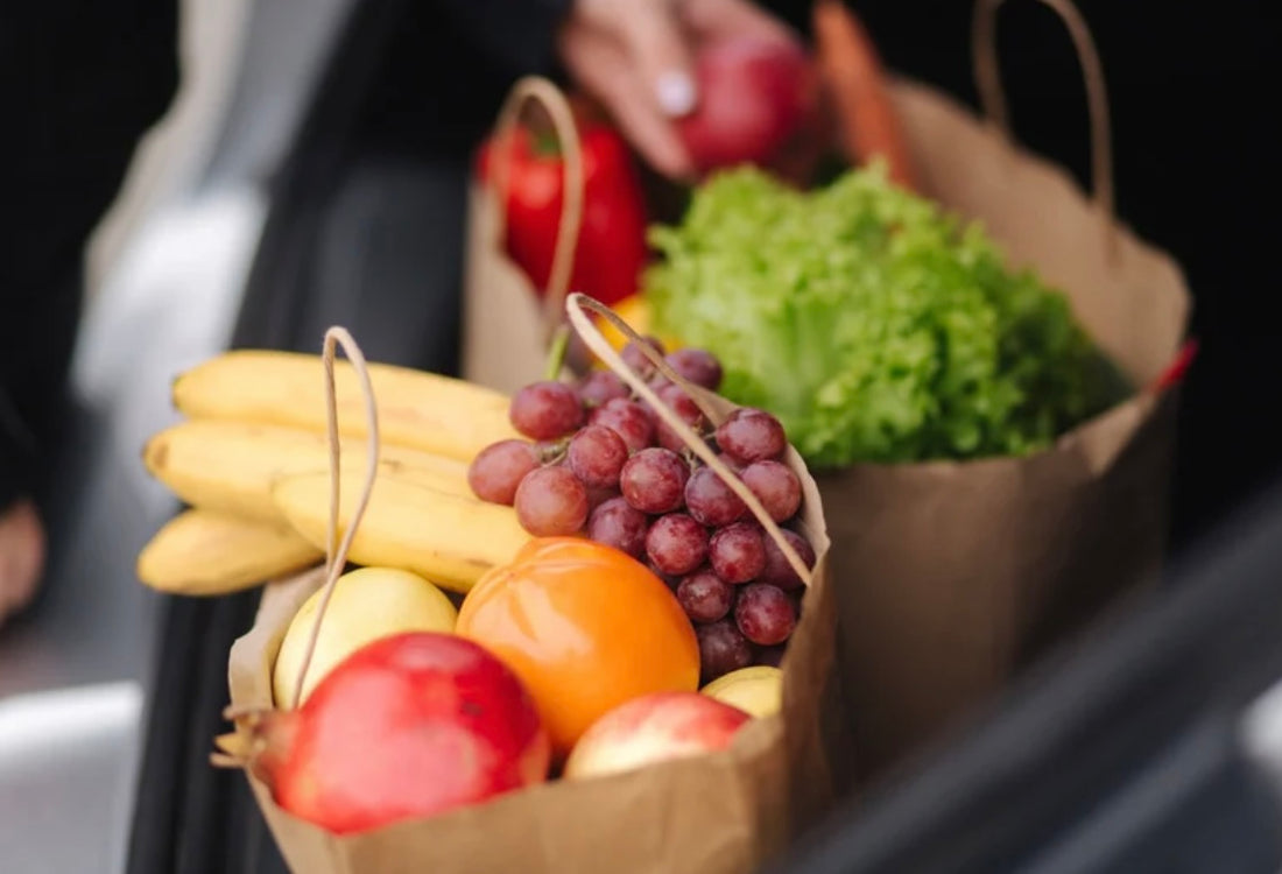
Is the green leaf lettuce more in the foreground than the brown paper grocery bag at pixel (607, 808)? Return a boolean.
false

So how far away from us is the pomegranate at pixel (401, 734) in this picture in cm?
About 62.4 cm.

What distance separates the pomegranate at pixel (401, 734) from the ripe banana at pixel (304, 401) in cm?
Around 22.6 cm, point to point.

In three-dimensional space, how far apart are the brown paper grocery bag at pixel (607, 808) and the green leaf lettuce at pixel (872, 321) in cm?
33.9 cm

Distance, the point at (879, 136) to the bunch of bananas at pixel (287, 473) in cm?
50.4 cm or so.

